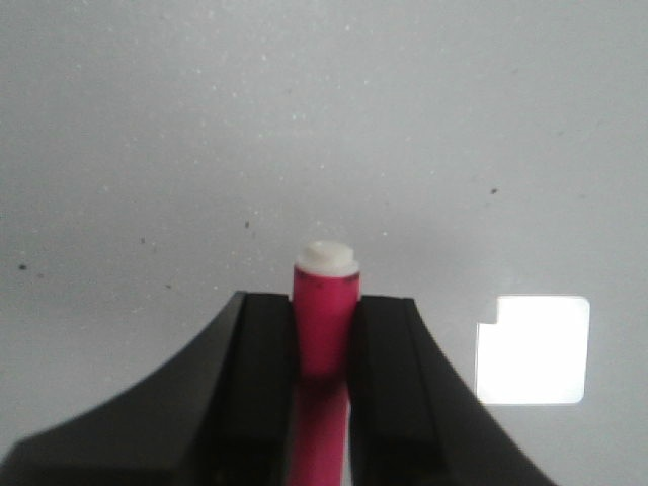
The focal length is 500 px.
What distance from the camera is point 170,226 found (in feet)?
0.46

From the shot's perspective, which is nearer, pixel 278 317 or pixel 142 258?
pixel 278 317

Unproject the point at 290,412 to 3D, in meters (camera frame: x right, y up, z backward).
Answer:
(-0.006, -0.033, -0.086)

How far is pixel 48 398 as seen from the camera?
0.481 ft

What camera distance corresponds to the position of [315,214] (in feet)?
0.46

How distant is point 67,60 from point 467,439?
0.13 metres

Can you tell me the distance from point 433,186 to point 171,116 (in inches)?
2.92

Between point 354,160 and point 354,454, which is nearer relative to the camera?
point 354,454

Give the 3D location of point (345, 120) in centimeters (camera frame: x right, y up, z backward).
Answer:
(0.6, 2.7, -13.5)

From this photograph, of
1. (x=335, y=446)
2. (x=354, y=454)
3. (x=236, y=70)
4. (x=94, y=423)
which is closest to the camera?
(x=94, y=423)

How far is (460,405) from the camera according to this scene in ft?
0.26

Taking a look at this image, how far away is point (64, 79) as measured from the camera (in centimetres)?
13.4

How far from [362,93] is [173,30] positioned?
5.3cm

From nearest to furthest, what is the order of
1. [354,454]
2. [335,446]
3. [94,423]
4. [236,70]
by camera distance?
[94,423] < [354,454] < [335,446] < [236,70]

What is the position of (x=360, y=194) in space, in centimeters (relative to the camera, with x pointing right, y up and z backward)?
(1.0, 0.7, -13.8)

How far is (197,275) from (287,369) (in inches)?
2.41

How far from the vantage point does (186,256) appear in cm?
14.1

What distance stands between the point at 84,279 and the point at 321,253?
78 mm

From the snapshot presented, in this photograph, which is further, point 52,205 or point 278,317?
point 52,205

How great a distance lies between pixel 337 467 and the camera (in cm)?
11.6

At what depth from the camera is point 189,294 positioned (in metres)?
0.14

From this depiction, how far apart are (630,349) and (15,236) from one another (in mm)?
178

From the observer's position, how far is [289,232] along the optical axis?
0.14m
